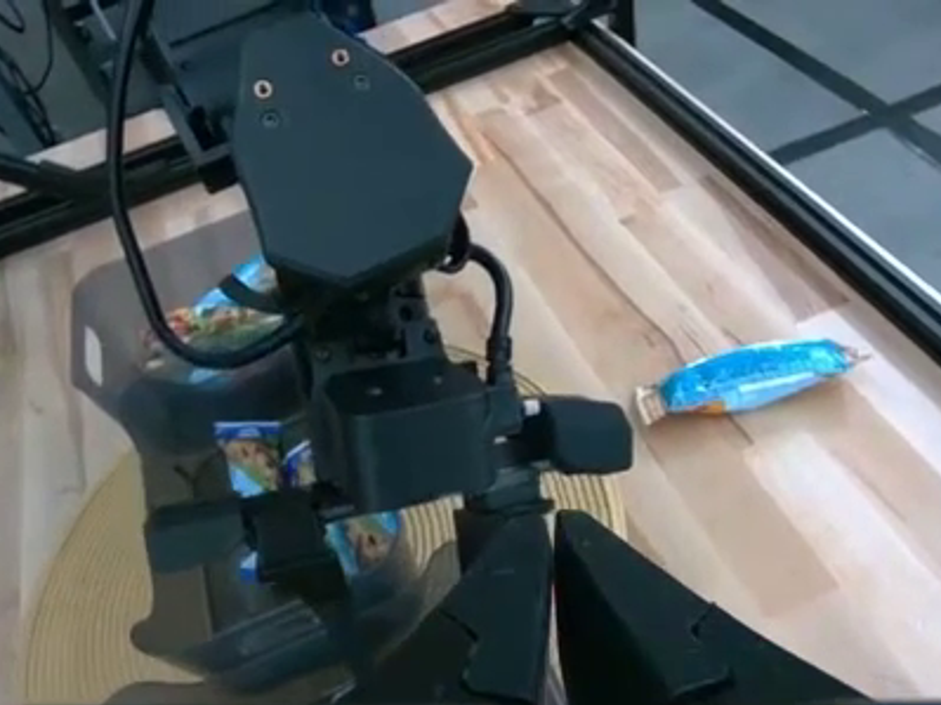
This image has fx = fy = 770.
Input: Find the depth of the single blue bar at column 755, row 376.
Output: approximately 0.459 meters
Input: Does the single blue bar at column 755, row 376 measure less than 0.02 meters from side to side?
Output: no
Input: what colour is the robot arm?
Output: the robot arm is black.
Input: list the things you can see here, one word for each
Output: robot, packets, bin, placemat, table, cable, frame, floor
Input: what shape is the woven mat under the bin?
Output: it's round.
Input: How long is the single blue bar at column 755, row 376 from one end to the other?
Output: approximately 0.140 meters
